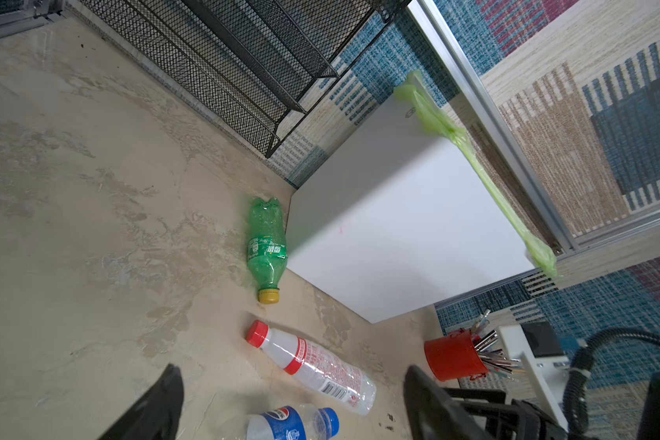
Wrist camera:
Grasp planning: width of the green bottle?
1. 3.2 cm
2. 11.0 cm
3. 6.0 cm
3. 6.0 cm
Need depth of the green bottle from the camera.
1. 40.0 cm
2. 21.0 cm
1. 40.0 cm
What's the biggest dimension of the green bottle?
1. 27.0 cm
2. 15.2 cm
2. 15.2 cm
